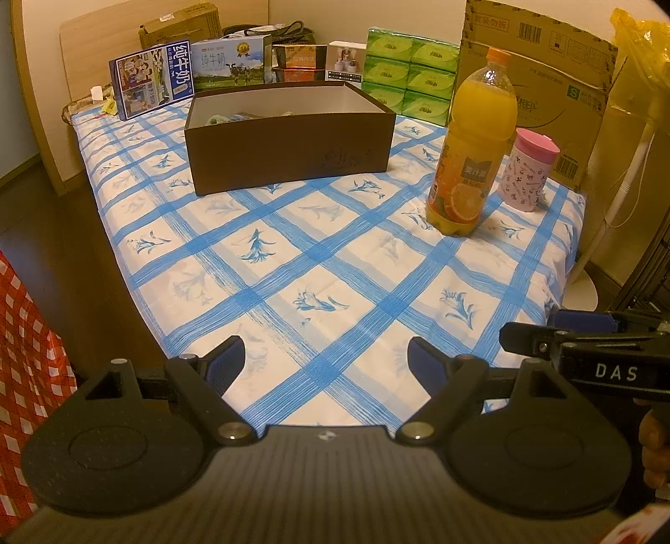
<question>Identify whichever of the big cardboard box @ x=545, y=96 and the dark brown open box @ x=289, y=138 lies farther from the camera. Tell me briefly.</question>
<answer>The big cardboard box.</answer>
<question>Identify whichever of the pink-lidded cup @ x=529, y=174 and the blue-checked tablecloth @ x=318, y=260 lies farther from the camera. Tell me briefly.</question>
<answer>The pink-lidded cup.</answer>
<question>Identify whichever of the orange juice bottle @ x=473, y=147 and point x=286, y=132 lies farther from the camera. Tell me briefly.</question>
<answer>Point x=286, y=132.</answer>
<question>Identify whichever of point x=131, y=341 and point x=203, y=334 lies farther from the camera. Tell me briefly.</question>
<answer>Point x=131, y=341.</answer>
